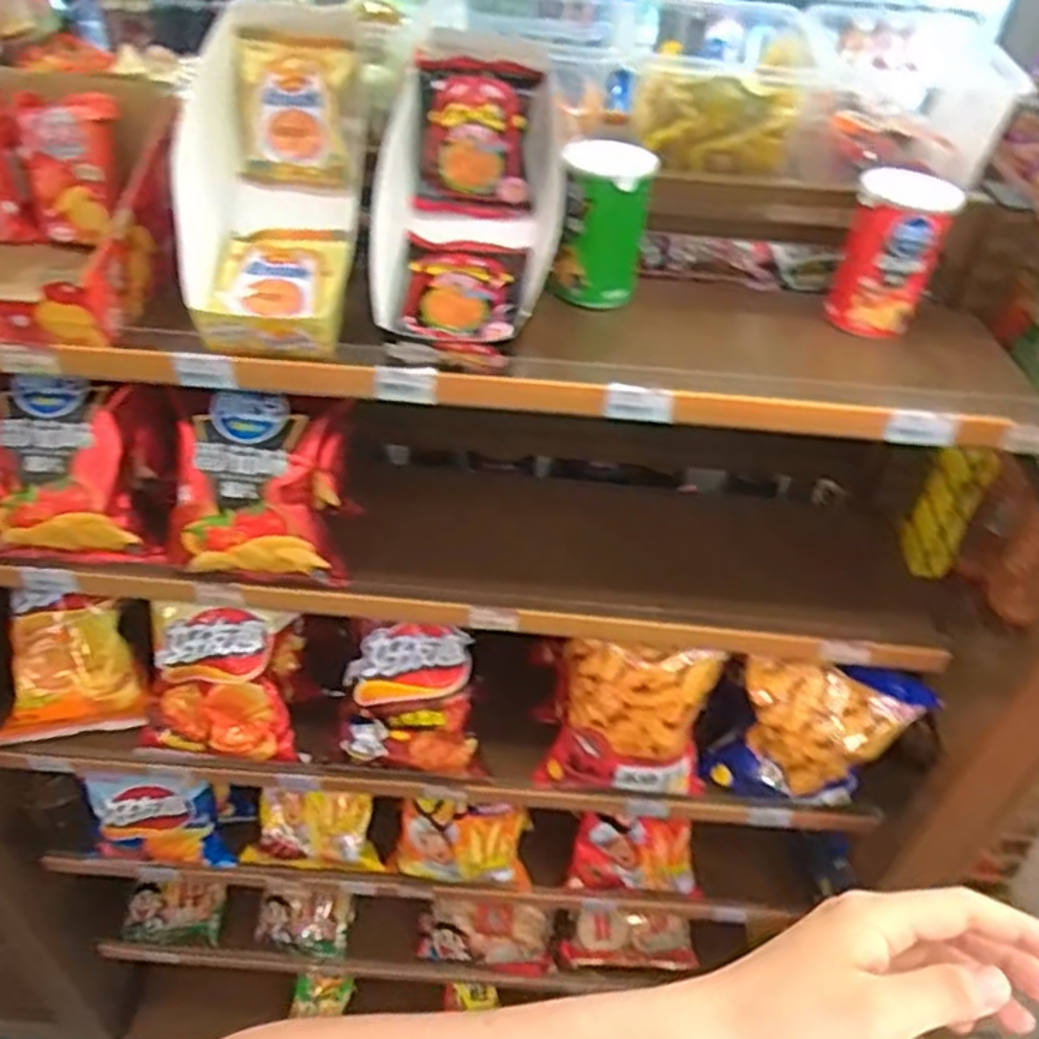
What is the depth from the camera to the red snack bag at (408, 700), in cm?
86.0
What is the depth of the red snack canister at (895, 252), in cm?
71.9
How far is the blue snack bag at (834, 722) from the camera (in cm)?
82.7
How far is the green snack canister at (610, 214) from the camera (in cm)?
73.1
